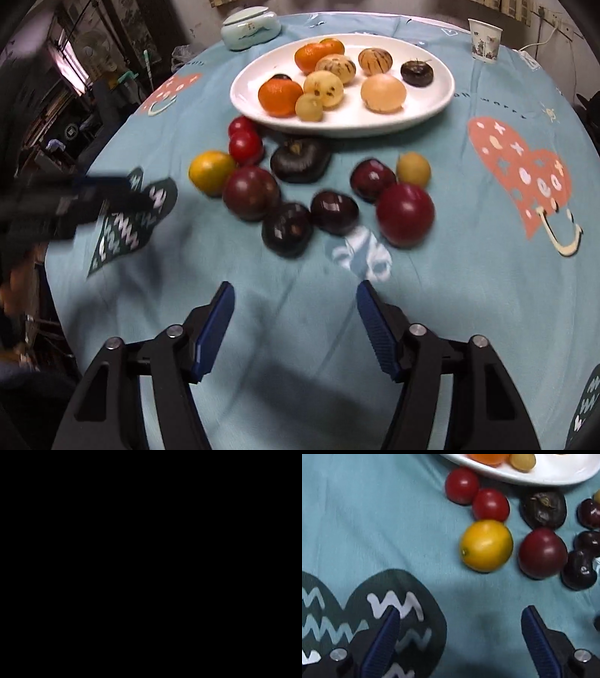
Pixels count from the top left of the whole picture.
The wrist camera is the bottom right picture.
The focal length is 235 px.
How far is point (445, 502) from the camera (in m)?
0.20
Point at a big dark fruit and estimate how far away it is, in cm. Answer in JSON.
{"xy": [543, 509], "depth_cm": 19.3}
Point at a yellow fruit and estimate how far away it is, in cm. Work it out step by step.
Location: (485, 544)
Edge pixels: (459, 548), (513, 543)
Apparent size = √((513 − 459)² + (548 − 543)²) = 54 px
Actual size ≈ 3.9 cm
Depth = focal length × actual size ÷ apparent size = 235 × 3.9 ÷ 54 = 17.0 cm
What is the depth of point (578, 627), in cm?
17.6
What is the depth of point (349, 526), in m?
0.18
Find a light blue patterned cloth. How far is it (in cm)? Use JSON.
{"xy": [326, 504], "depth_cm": 18.1}
